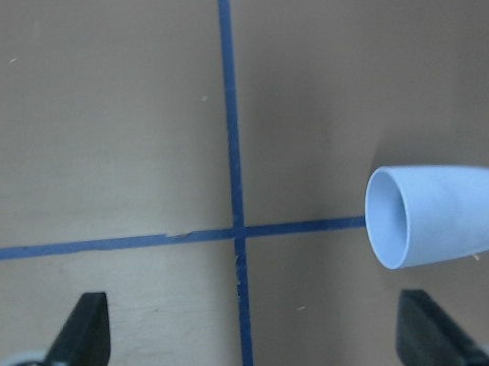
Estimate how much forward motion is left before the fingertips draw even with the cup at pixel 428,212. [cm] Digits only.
19.2
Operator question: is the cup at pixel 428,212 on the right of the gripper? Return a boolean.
True
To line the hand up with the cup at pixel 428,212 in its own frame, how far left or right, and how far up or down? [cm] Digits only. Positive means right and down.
13.6, 2.2
